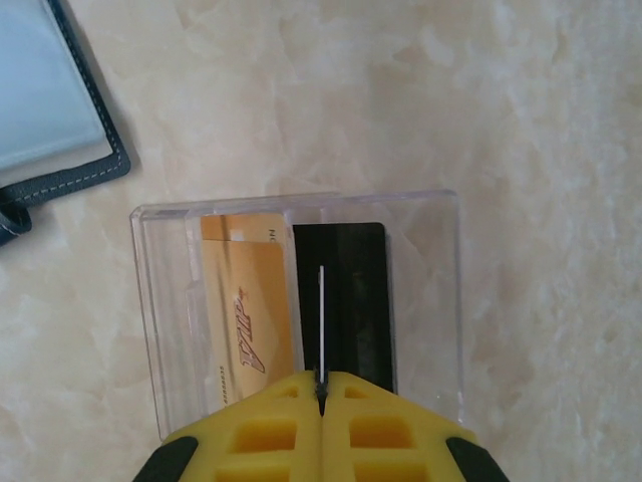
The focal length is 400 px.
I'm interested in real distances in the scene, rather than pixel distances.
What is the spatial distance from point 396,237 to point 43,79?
0.562 ft

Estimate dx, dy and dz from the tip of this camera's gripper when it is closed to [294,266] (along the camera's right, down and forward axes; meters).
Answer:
(-0.010, -0.028, 0.043)

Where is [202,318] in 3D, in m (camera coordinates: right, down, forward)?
(-0.054, 0.033, 0.177)

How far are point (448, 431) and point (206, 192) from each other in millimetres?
143

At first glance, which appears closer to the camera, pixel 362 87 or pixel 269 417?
pixel 269 417

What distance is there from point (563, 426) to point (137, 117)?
351mm

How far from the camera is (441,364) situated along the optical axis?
0.24 metres

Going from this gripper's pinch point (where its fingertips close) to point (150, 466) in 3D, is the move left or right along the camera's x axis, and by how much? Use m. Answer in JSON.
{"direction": "left", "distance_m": 0.025}

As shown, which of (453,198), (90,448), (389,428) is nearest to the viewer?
(389,428)

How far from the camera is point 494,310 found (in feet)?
0.84

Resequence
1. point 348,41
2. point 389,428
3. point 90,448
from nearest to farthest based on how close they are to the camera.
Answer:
point 389,428 < point 90,448 < point 348,41

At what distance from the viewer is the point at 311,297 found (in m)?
0.15

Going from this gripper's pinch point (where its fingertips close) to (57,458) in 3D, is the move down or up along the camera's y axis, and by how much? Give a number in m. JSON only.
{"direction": "down", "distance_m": 0.052}

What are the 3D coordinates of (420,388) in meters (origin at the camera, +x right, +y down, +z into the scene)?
(0.060, 0.086, 0.236)

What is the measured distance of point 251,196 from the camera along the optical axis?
18.4cm

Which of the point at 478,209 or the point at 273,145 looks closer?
the point at 273,145

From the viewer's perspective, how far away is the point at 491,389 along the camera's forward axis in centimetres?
26.2

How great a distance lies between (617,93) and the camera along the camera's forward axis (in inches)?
11.49

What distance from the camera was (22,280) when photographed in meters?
0.15

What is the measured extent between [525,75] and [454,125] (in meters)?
0.07

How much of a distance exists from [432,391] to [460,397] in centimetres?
2.5

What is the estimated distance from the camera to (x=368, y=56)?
203 millimetres

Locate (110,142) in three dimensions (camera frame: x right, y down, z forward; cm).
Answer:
(-8.2, -4.0, 15.3)

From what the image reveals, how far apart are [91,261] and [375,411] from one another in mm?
137

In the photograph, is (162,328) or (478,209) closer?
(162,328)

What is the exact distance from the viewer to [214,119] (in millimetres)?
174

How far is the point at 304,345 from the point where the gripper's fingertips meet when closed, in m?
0.05
